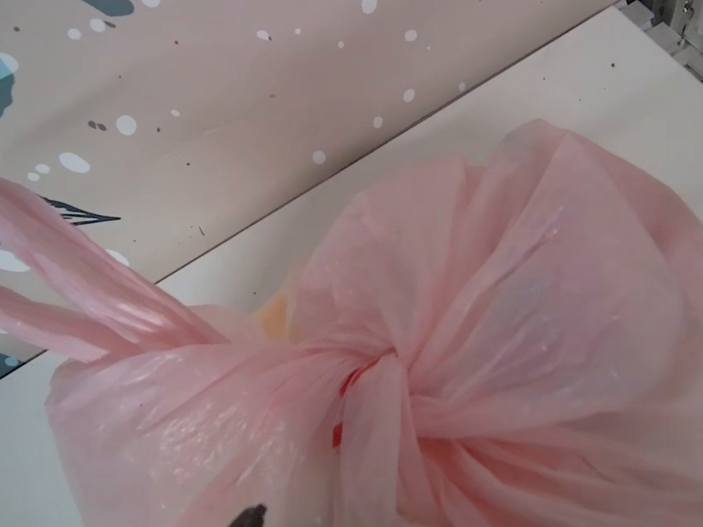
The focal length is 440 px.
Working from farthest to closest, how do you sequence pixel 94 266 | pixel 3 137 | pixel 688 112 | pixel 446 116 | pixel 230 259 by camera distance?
pixel 230 259, pixel 446 116, pixel 3 137, pixel 688 112, pixel 94 266

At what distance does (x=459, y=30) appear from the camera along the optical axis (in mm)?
300

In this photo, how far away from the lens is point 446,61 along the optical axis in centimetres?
31.4

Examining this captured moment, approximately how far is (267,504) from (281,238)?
0.763 ft

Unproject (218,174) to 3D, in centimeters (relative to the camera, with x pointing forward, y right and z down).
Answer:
(33.2, -8.8, -5.7)

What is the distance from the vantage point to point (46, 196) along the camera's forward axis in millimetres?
310

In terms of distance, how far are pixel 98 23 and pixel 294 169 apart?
13.4 cm

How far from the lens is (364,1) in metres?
0.272

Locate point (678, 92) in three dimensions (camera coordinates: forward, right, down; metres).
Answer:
(0.251, 0.208, -0.103)

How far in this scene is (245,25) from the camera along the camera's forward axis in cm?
26.6

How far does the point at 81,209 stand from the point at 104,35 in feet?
0.371

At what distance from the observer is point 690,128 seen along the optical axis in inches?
9.41

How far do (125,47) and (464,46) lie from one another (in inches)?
8.09

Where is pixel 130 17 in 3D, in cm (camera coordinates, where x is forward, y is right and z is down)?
(25.1, -10.8, -11.6)

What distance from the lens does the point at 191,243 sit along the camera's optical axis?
0.361 meters

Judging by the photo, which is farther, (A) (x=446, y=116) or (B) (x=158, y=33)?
(A) (x=446, y=116)

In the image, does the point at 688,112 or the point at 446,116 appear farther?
the point at 446,116

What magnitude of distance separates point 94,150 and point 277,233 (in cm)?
11.3

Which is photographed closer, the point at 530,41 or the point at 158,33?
the point at 158,33

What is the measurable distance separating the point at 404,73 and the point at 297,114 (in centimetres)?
7.9

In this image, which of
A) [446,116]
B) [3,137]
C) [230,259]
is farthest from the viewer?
[230,259]

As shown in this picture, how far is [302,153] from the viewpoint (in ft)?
1.110

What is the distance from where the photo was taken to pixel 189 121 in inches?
11.77
